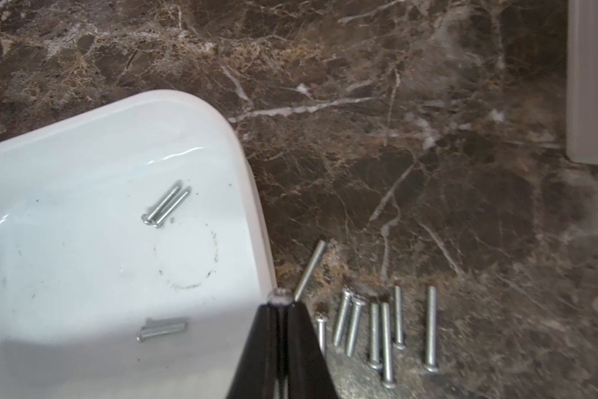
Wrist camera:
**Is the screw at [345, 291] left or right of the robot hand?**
Right, judging by the image.

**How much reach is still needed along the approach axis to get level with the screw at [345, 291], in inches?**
Still 2.5 in.

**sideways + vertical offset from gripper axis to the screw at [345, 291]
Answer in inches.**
The gripper should go 1.7 in to the right and 2.4 in down.

